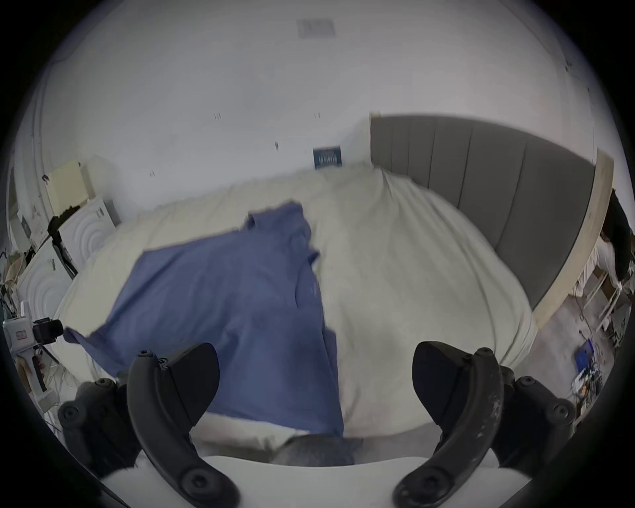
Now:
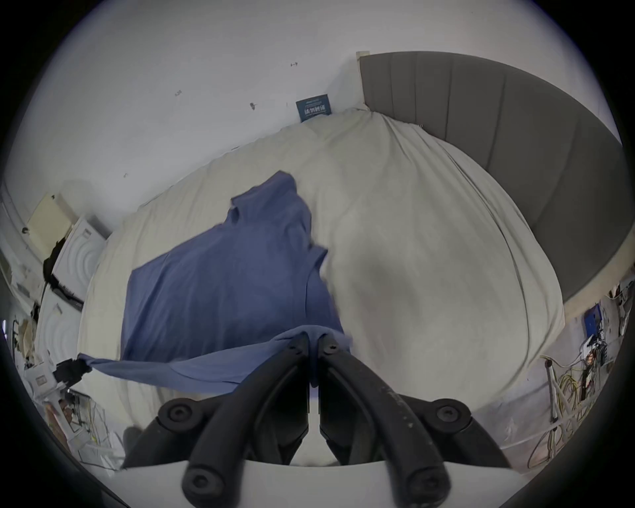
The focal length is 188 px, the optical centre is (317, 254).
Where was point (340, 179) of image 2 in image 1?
[338, 211]
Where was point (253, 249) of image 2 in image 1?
[261, 248]
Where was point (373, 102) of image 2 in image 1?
[377, 158]
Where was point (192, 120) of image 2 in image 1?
[224, 144]
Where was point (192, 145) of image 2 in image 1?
[218, 167]
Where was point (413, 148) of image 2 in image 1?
[400, 194]
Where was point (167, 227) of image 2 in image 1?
[184, 225]
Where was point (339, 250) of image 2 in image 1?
[329, 256]
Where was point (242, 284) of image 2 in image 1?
[247, 270]
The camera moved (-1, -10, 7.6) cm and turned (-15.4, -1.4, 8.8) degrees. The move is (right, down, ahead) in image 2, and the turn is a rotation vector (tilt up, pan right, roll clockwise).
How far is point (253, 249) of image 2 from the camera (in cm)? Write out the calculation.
Same point in image 1: (261, 248)
Lens distortion: small
Without the rotation = (261, 248) rotated by (15.4, 1.4, -8.8) degrees = (260, 205)
Disparity in y = 205 - 249 = -44 px
Pixels from centre = 205 - 254 = -49 px
Depth = (focal length * move down - pixels from centre * move ahead) / disparity = (188 * (-10) - (-49) * 7.6) / (-44) = (-1880 - (-372.4)) / (-44) = -1507.6 / (-44) = 34.3 cm
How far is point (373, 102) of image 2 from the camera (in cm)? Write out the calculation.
Same point in image 1: (377, 158)
Lens distortion: too large to triangulate
Depth by eye ~ 65.1 cm
